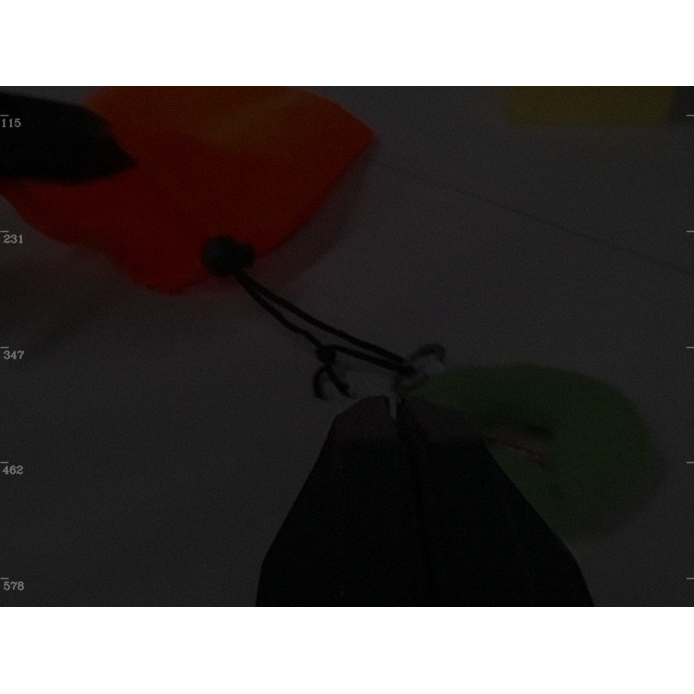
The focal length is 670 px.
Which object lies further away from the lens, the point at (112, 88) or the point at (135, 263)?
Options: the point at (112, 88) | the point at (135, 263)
the point at (112, 88)
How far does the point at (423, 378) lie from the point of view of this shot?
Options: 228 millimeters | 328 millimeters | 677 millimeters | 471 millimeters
228 millimeters
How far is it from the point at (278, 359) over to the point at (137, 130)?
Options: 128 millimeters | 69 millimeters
128 millimeters
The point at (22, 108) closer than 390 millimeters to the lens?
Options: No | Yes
Yes
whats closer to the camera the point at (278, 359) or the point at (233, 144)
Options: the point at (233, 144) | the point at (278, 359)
the point at (278, 359)
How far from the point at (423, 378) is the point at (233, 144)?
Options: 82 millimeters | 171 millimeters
171 millimeters
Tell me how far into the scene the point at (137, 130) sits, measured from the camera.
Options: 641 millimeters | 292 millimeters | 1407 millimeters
292 millimeters
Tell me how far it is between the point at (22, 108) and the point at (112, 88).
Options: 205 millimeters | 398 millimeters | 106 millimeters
106 millimeters
